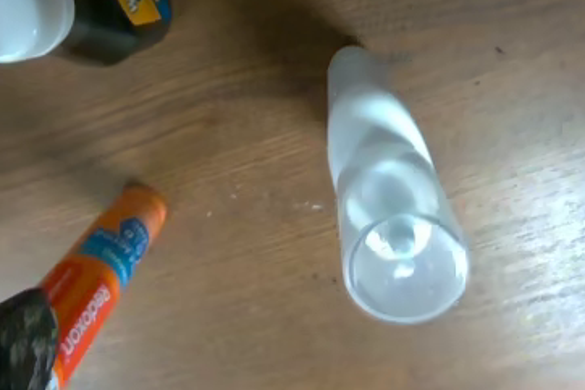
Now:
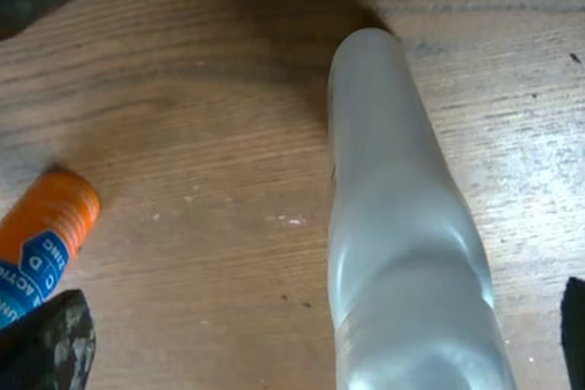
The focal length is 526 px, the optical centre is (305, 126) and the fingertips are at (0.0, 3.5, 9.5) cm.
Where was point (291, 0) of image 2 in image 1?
[295, 35]
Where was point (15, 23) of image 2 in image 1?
[124, 51]
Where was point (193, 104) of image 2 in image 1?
[231, 120]
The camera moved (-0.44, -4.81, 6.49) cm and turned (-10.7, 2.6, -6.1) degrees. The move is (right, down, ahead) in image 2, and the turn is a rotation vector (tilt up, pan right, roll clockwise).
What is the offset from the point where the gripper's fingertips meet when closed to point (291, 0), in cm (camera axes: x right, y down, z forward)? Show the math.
Match in image 1: (295, 35)
Lens distortion: small
With the camera's turn undone = (295, 35) rotated by (10.7, -2.6, 6.1) degrees = (286, -73)
Disparity in y = -73 - 0 = -73 px
Pixels from centre = -73 - 126 = -199 px
Depth = (focal length · move down - pixels from centre · move ahead) / disparity = (526 · (-4.81) - (-199) · 6.49) / (-73) = (-2530.06 - (-1291.51)) / (-73) = -1238.55 / (-73) = 17.0 cm
Right of the camera = (x - centre x) · depth / focal length = (291 - 305) · 17.0 / 526 = -0.5 cm
Down from the camera = (y - centre y) · depth / focal length = (0 - 126) · 17.0 / 526 = -4.1 cm
From the fingertips = (right, down, depth) - fingertips = (-0.5, -4.1, 17.0) - (0.0, 3.5, 9.5) = (-0.5, -7.6, 7.5) cm
Between the fingers? no
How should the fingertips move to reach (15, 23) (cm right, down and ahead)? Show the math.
Match in image 1: (124, 51)
Lens distortion: small
With the camera's turn undone = (124, 51) rotated by (10.7, -2.6, 6.1) degrees = (102, -77)
Disparity in y = -77 - 23 = -100 px
Pixels from centre = -77 - 126 = -203 px
Depth = (focal length · move down - pixels from centre · move ahead) / disparity = (526 · (-4.81) - (-203) · 6.49) / (-100) = (-2530.06 - (-1317.47)) / (-100) = -1212.59 / (-100) = 12.1 cm
Right of the camera = (x - centre x) · depth / focal length = (15 - 305) · 12.1 / 526 = -6.7 cm
Down from the camera = (y - centre y) · depth / focal length = (23 - 126) · 12.1 / 526 = -2.4 cm
From the fingertips = (right, down, depth) - fingertips = (-6.7, -2.4, 12.1) - (0.0, 3.5, 9.5) = (-6.7, -5.9, 2.6) cm
Between the fingers? no
